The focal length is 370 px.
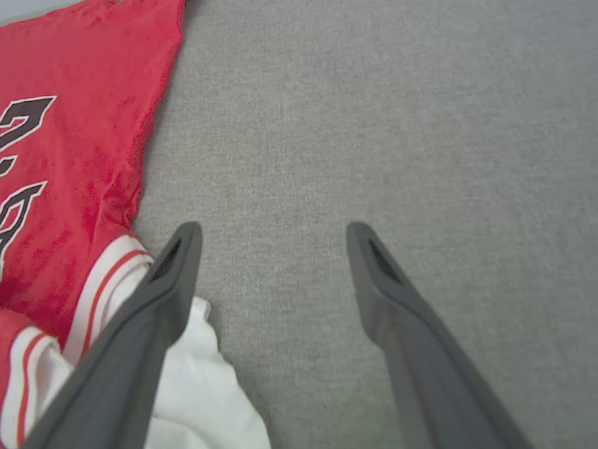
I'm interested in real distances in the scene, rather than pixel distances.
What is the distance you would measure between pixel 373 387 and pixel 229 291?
3.03 inches

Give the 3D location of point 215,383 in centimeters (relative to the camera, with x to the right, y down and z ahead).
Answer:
(-3.6, 6.7, 15.6)

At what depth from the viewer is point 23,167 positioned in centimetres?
22.7

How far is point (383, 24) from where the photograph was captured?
264 millimetres

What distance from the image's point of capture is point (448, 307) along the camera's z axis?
0.555 feet

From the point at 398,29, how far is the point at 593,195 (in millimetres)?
162

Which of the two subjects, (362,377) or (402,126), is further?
(402,126)

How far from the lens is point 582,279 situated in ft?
0.553

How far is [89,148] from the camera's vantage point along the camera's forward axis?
8.98 inches

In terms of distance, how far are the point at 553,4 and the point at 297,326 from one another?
0.287 meters

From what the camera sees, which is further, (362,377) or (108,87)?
(108,87)

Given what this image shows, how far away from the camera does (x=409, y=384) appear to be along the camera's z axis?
0.069 m

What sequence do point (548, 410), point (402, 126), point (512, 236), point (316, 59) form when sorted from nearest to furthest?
point (548, 410), point (512, 236), point (402, 126), point (316, 59)

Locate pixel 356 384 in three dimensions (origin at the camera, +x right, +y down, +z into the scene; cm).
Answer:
(2.4, 6.8, 16.0)

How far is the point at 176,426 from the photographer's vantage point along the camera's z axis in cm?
15.5

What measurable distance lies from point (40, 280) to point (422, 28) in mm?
288

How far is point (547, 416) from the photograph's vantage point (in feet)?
0.493

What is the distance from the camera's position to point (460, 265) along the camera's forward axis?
6.93 inches

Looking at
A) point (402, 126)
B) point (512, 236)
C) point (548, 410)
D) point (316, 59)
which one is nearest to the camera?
point (548, 410)

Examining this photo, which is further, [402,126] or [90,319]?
[402,126]

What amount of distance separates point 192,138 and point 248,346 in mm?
130

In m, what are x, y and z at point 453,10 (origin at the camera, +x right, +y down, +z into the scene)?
(0.111, -0.155, 0.266)

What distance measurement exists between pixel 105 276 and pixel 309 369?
0.348ft
